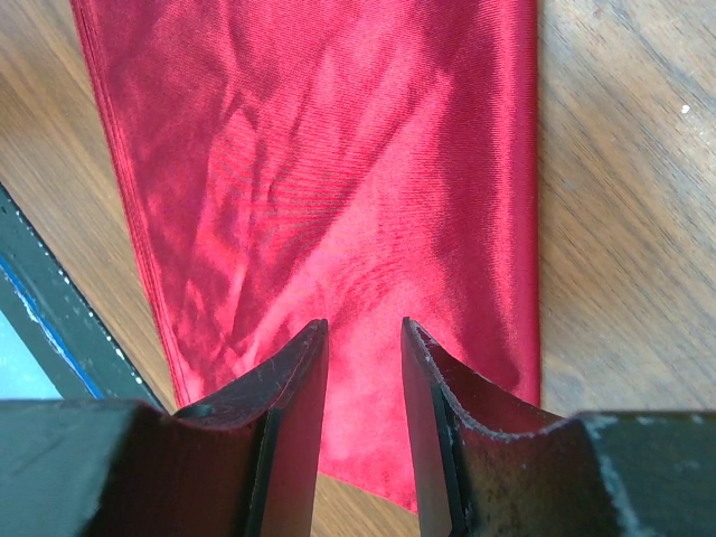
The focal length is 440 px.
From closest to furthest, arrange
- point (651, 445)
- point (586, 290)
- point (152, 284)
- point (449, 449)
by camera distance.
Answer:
point (651, 445), point (449, 449), point (586, 290), point (152, 284)

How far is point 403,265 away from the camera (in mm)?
189

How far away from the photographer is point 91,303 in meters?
0.32

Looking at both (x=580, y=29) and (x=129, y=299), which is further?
(x=129, y=299)

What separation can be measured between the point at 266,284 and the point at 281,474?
16.5 cm

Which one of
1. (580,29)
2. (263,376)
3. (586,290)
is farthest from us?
(586,290)

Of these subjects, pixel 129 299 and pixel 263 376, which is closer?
pixel 263 376

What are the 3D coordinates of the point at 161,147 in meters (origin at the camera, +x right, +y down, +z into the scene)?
(-0.111, -0.070, 0.237)

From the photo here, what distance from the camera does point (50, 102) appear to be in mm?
271

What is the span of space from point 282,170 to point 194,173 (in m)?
0.06

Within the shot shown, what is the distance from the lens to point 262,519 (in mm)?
67

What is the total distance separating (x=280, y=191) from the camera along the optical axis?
208 millimetres

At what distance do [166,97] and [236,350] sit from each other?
142 mm

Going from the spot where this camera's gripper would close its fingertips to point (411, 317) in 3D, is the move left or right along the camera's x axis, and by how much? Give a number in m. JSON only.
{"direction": "right", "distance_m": 0.021}

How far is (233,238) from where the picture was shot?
23.2 cm

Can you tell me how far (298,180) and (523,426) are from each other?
0.16 metres

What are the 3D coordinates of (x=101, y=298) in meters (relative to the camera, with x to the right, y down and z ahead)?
(-0.190, 0.016, 0.312)

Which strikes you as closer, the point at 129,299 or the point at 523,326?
the point at 523,326

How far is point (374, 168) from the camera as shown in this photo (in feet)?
0.60

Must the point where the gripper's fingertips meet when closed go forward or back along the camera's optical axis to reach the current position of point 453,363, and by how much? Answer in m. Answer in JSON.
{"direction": "back", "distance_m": 0.045}

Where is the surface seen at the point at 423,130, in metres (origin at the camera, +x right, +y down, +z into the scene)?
(0.022, -0.055, 0.168)

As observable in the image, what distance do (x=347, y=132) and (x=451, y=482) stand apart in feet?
0.49

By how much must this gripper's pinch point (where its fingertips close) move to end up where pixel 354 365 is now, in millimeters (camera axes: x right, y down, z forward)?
(-5, 27, 70)

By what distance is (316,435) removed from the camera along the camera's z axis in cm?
11.7

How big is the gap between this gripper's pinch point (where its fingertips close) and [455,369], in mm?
55

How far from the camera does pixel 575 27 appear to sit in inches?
5.34
